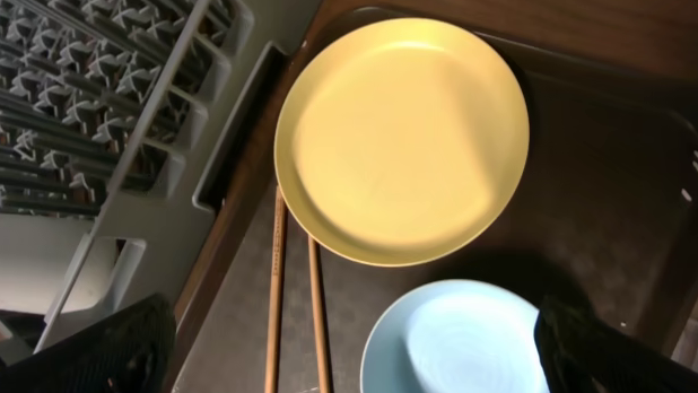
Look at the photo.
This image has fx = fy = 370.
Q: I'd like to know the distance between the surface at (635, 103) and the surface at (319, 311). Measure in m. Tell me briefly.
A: About 0.261 m apart.
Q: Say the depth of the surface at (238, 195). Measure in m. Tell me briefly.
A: That's 0.318 m.
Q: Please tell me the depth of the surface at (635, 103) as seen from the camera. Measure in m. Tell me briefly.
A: About 0.237 m from the camera.
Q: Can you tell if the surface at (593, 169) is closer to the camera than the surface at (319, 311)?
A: Yep
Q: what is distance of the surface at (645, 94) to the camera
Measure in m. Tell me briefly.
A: It's about 0.236 m away.
